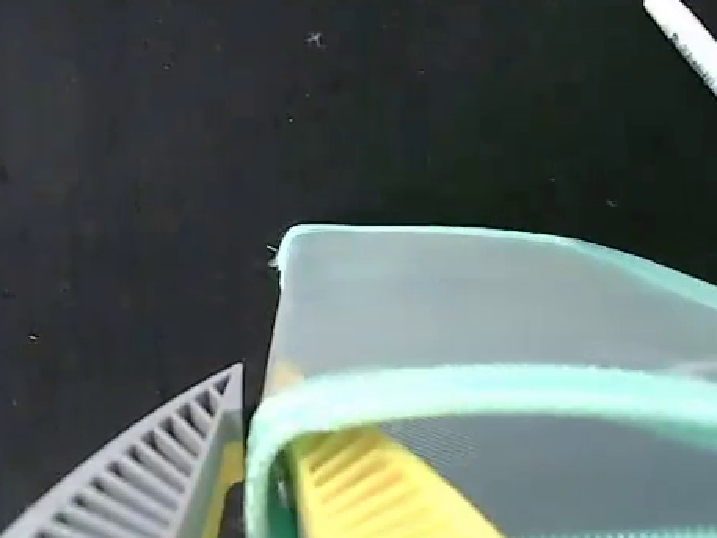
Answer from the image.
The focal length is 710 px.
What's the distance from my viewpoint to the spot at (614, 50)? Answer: 330 millimetres
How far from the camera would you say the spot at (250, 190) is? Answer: 307 millimetres
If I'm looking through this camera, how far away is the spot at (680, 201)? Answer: 322 millimetres
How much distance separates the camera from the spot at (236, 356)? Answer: 297 millimetres
